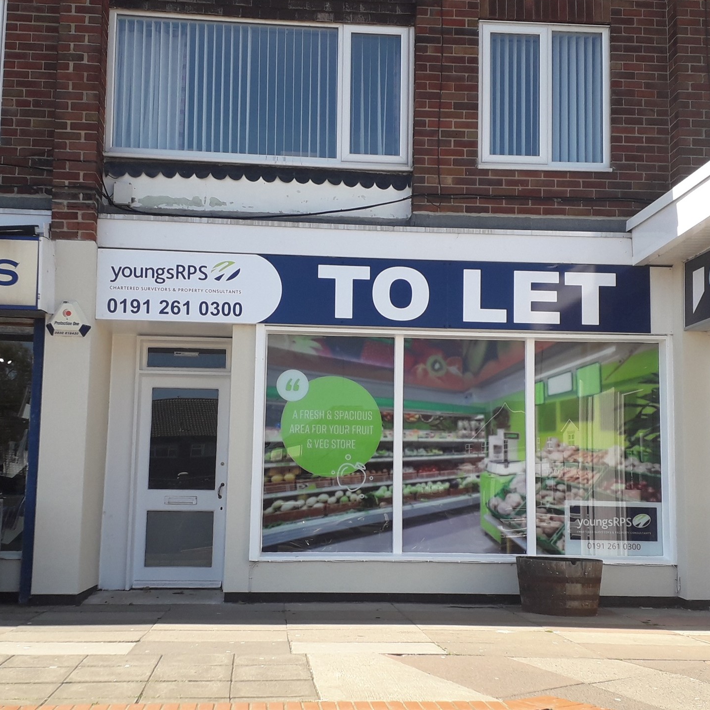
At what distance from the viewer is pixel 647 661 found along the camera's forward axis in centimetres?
672

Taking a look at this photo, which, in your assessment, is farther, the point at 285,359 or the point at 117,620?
the point at 285,359

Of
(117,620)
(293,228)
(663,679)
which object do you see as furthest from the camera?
(293,228)

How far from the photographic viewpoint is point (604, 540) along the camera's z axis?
32.8 feet

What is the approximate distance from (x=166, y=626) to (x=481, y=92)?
612cm

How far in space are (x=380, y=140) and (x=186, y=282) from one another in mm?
2571

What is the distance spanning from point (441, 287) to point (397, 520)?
2.34 m

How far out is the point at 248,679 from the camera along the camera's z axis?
579 cm

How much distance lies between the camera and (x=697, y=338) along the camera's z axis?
10.0m

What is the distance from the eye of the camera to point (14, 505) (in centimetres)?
980

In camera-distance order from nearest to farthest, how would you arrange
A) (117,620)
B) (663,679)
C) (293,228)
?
(663,679) < (117,620) < (293,228)

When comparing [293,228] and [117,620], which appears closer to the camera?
[117,620]

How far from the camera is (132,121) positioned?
413 inches

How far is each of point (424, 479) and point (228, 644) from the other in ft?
11.2

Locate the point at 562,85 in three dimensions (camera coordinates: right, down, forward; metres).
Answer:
(2.19, -2.84, 10.70)

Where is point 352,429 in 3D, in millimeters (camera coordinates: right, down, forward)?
(-26, 741, 10012)

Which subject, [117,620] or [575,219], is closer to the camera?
[117,620]

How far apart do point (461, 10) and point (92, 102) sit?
152 inches

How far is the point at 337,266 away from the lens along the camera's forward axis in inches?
393

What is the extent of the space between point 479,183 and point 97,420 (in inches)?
177

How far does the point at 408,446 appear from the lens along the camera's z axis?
10.1 metres

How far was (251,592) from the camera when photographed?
31.4 ft

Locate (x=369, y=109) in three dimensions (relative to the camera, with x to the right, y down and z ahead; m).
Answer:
(0.15, -2.57, 10.64)
